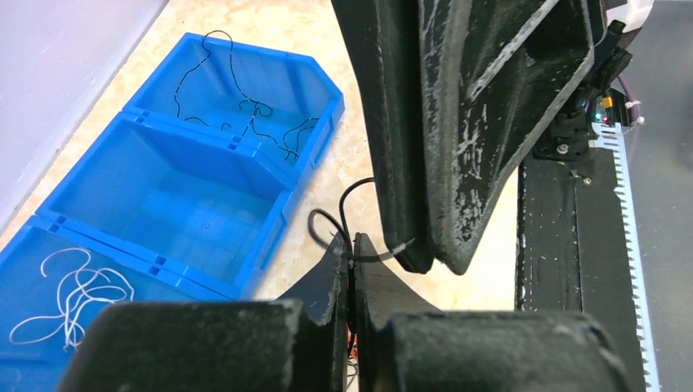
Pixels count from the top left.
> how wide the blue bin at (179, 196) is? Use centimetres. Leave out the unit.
15.3
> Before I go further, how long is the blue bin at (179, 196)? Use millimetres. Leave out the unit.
249
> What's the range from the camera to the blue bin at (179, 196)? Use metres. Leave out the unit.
0.504
